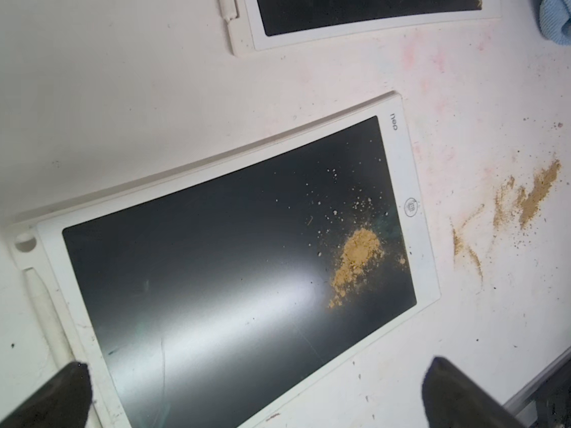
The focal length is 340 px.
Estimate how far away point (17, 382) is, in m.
0.161
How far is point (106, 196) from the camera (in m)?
0.174
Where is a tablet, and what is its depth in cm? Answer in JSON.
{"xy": [225, 278], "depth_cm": 20.1}
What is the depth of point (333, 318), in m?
0.235
